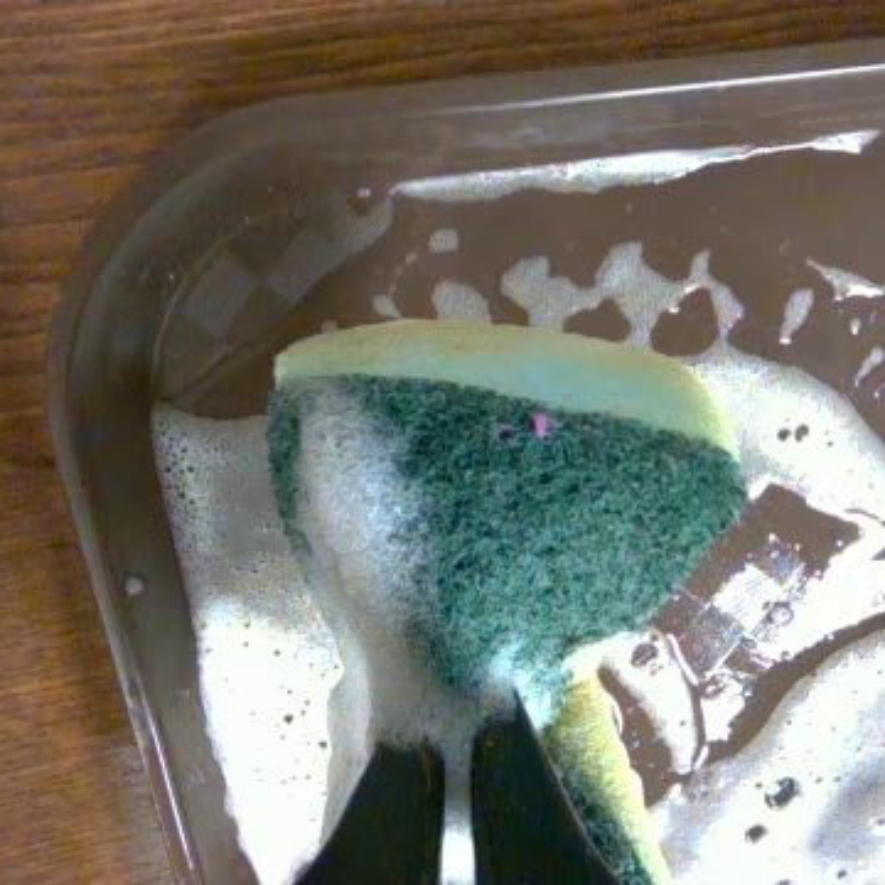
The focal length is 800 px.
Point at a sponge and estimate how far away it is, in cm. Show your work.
Location: (505, 456)
Endpoints: (444, 748), (531, 329)
Apparent size = √((531 - 444)² + (748 - 329)²) = 428 px
True size ≈ 4.7 cm
Depth = focal length · true size / apparent size = 800 · 4.7 / 428 = 8.8 cm
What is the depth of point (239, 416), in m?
0.14
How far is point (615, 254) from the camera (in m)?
0.15
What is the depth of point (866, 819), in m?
0.20
